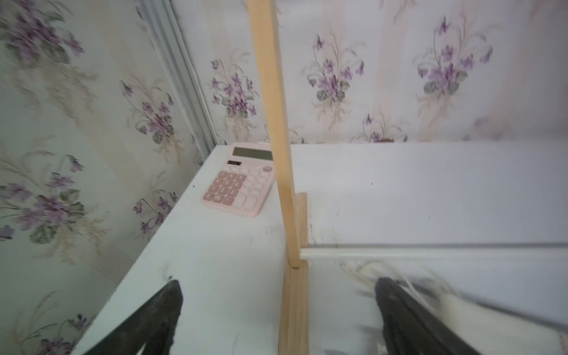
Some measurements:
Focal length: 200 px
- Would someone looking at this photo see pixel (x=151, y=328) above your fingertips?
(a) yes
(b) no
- b
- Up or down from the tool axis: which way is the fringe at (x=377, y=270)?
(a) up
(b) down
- b
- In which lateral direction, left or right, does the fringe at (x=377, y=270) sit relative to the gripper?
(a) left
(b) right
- b
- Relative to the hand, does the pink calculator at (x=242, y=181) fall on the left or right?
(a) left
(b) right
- a
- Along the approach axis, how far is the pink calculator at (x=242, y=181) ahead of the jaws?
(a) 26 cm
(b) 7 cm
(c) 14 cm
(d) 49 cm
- a
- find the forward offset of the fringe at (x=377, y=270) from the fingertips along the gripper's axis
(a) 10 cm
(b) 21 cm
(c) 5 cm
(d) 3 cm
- a
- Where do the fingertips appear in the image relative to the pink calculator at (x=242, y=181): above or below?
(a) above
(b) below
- b
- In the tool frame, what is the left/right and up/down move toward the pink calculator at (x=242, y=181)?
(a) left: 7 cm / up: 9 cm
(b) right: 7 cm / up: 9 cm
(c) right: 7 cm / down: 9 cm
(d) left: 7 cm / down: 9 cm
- d
